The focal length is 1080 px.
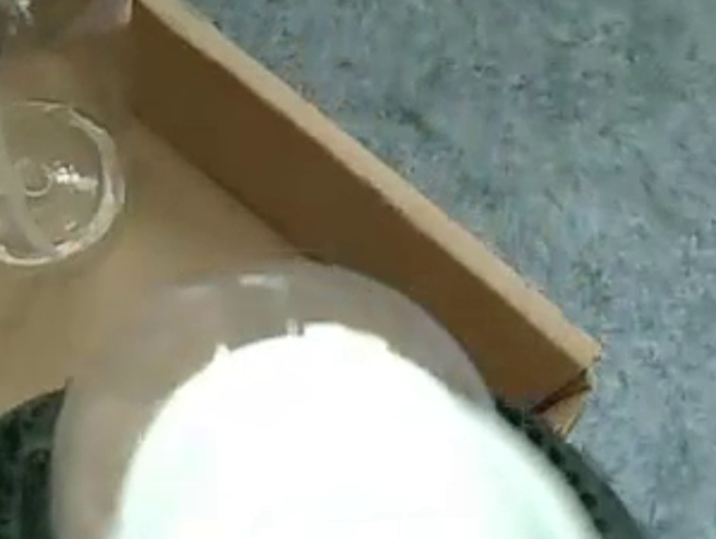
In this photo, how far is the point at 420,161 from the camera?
246mm

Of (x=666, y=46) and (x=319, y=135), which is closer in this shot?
(x=319, y=135)

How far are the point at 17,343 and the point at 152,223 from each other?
1.47 inches

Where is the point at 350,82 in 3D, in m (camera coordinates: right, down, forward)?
(-0.002, -0.043, 0.249)

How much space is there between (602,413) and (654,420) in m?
0.011

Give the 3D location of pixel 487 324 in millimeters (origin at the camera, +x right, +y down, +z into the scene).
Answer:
(24, 10, 203)

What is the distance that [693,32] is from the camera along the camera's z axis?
27.3 cm

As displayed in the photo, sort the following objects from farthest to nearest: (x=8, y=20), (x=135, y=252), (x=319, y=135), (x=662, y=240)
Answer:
(x=662, y=240) > (x=135, y=252) > (x=319, y=135) > (x=8, y=20)

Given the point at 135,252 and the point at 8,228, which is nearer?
the point at 8,228

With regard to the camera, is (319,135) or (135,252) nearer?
(319,135)

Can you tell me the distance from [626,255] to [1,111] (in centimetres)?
14.4

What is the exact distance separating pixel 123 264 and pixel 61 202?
28 millimetres

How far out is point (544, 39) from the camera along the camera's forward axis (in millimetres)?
263

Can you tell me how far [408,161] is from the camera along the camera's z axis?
24.5 centimetres

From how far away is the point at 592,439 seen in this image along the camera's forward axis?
233 mm

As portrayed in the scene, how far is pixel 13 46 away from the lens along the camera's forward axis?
15.3 centimetres

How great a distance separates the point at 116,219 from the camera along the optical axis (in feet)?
0.720

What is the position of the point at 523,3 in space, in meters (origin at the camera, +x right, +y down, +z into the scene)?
(0.040, -0.065, 0.265)

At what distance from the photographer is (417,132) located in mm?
248

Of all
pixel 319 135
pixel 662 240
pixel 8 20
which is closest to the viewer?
pixel 8 20

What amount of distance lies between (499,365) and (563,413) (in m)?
0.018

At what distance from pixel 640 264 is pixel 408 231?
7.4 cm

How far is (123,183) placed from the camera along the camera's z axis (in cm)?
21.3
